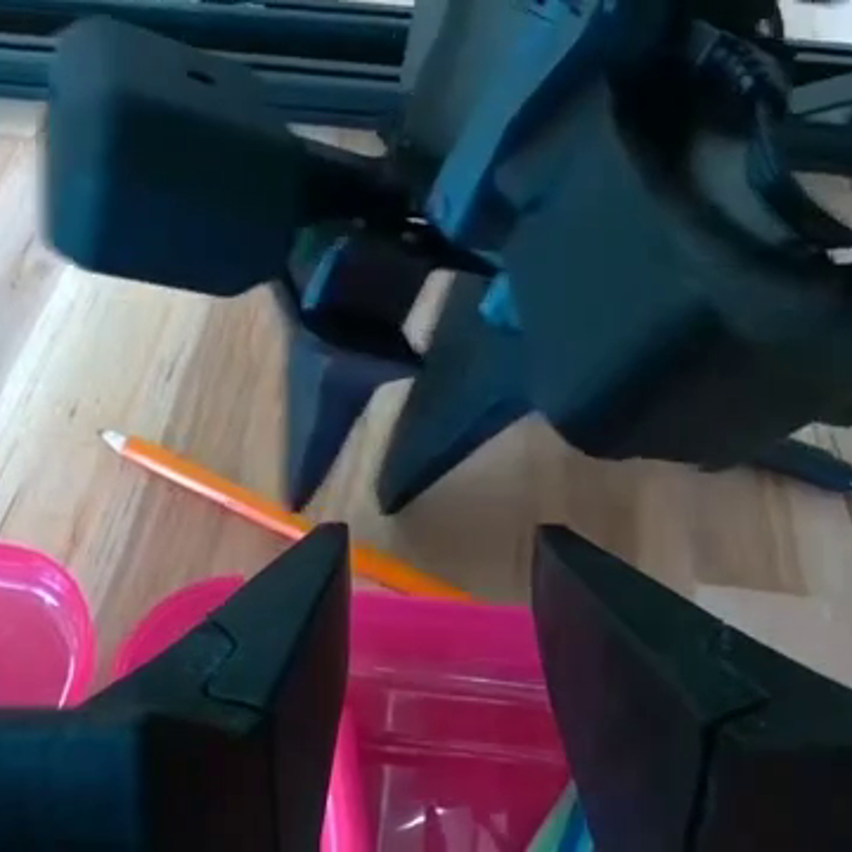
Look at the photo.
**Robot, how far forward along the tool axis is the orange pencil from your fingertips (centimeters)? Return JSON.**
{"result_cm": 10}

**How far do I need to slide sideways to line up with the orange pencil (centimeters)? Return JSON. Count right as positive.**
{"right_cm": -1}

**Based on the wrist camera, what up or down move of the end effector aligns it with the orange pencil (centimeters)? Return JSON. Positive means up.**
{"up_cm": -5}

